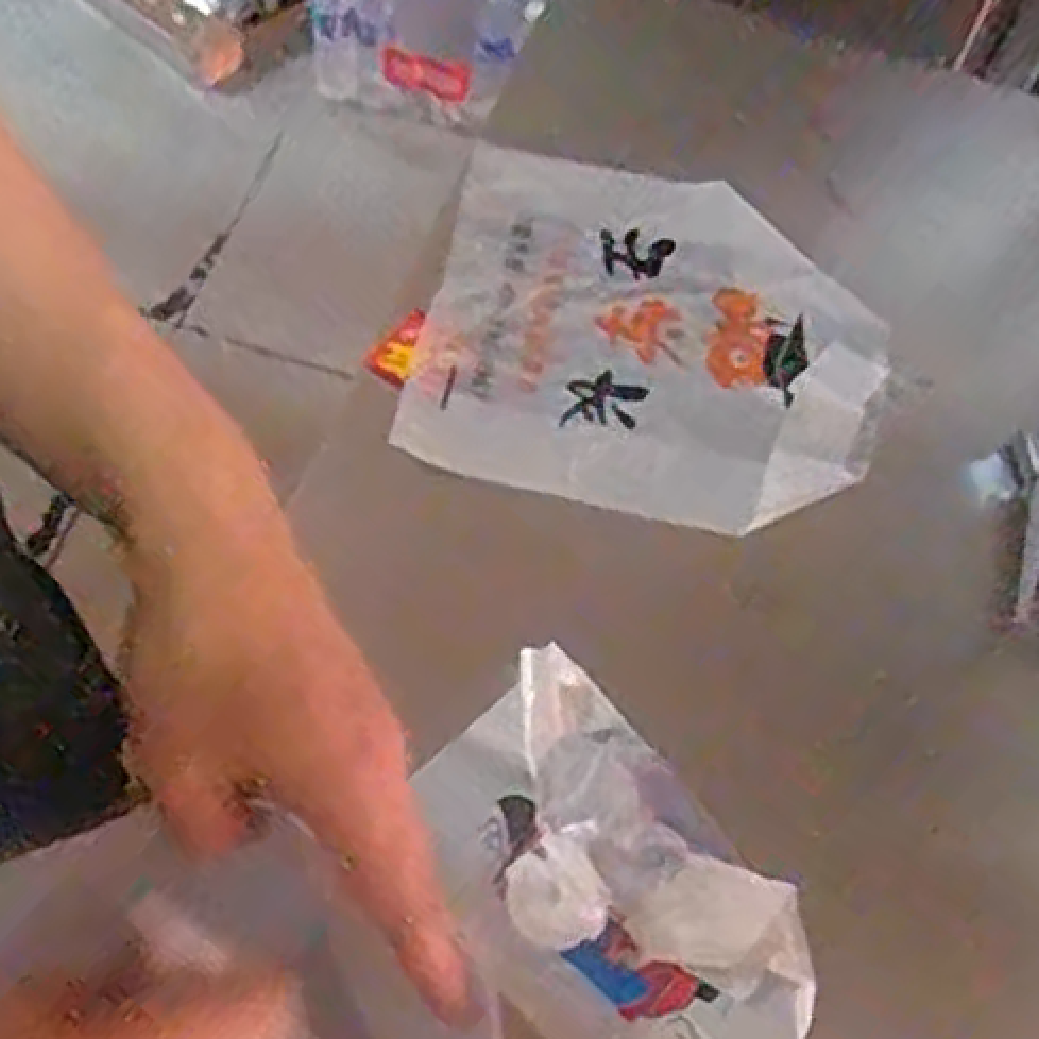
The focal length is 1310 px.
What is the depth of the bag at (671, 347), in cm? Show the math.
Endpoints: (434, 292), (883, 396)
Physical size ≈ 30.7 cm
Apparent size = √((883 - 434)² + (396 - 292)²) = 461 px
Distance = focal length · physical size / apparent size = 1310 · 30.7 / 461 = 87.2 cm
